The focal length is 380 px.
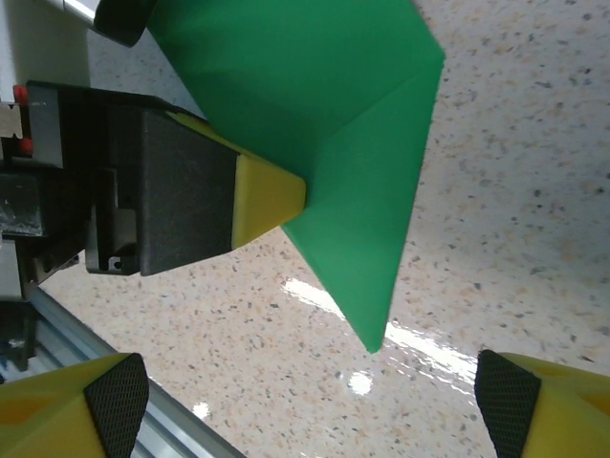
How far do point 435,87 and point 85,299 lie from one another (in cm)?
31.5

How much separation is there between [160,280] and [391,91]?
0.636ft

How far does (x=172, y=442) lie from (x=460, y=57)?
28.5cm

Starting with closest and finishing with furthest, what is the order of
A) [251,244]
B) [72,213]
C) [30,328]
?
[72,213] → [251,244] → [30,328]

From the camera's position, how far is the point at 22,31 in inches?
4.76

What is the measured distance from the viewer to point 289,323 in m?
0.198

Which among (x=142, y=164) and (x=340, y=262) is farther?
(x=340, y=262)

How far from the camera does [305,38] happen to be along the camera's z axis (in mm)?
171

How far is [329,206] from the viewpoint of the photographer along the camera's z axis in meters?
0.177

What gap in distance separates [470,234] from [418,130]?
1.87 inches

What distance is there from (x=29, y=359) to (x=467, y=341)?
44.1 cm

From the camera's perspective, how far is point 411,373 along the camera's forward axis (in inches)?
6.37

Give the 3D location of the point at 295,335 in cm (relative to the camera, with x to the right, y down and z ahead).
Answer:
(-0.5, 5.6, 19.6)

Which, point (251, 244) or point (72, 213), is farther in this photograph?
point (251, 244)

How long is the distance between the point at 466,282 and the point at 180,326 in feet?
0.603

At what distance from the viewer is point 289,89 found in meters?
0.179

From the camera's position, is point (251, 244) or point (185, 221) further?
point (251, 244)

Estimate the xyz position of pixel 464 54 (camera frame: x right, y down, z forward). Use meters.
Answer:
(0.062, -0.067, 0.144)

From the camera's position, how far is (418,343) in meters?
0.159

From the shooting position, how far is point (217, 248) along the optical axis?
0.137 meters

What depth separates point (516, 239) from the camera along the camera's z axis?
137mm

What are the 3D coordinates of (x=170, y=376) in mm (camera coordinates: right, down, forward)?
(-93, 102, 257)

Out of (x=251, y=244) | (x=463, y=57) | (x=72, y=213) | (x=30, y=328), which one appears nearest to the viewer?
(x=72, y=213)
